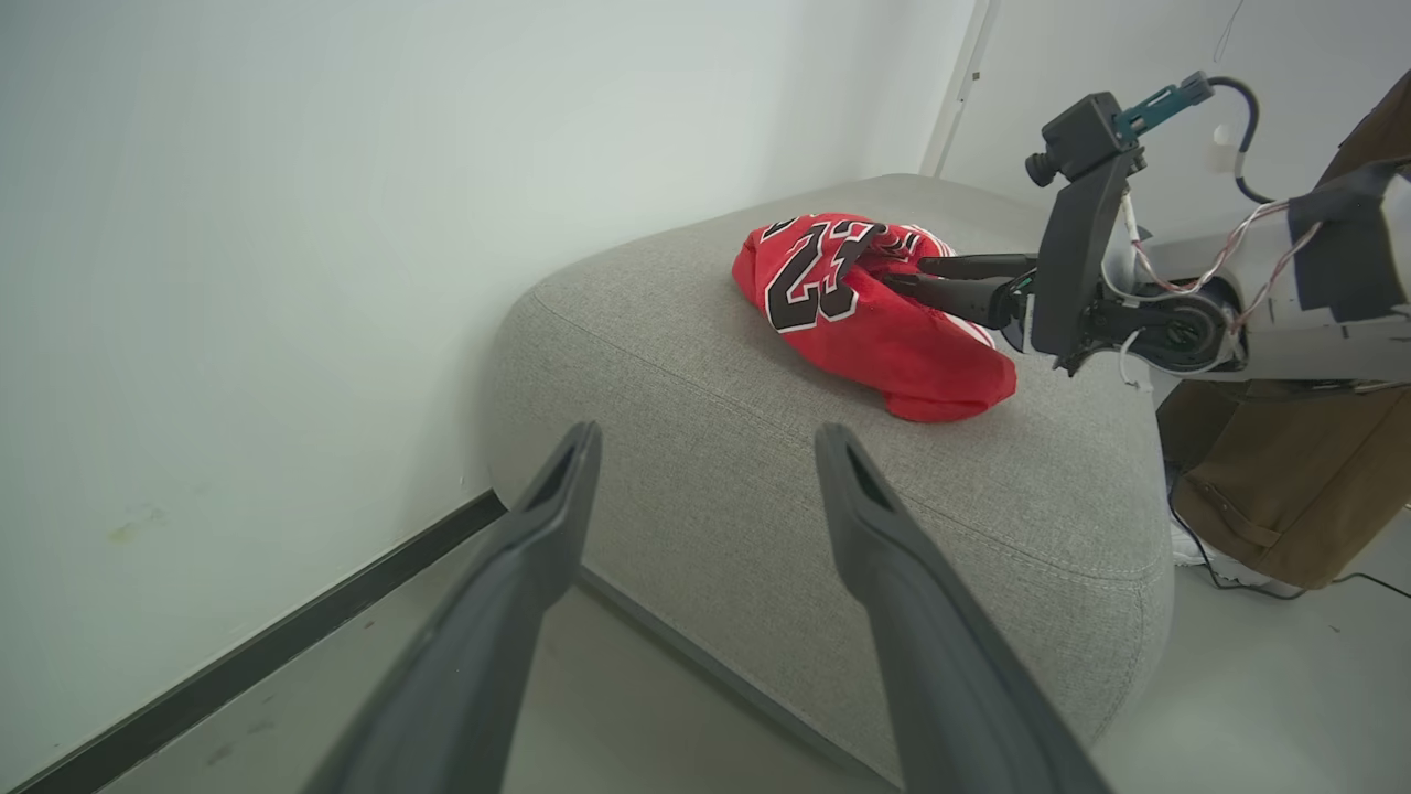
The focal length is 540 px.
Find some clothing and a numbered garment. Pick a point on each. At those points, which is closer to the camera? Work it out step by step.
Clothing: pixel (1291, 492), depth: about 67.6 cm
Numbered garment: pixel (874, 338), depth: about 34.2 cm
Comparison: 34.2 < 67.6
Closer: numbered garment
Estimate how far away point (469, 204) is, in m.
0.444
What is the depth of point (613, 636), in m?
0.575
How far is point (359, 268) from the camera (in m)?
0.392
